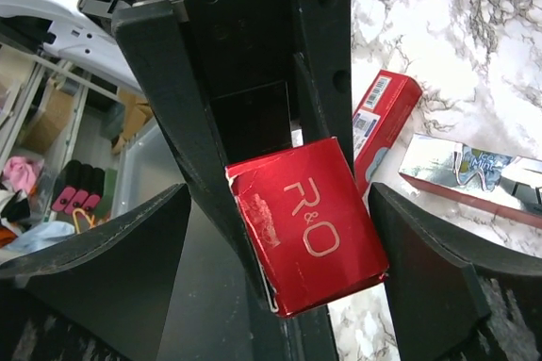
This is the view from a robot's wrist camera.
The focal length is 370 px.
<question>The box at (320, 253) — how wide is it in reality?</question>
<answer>3.7 cm.</answer>
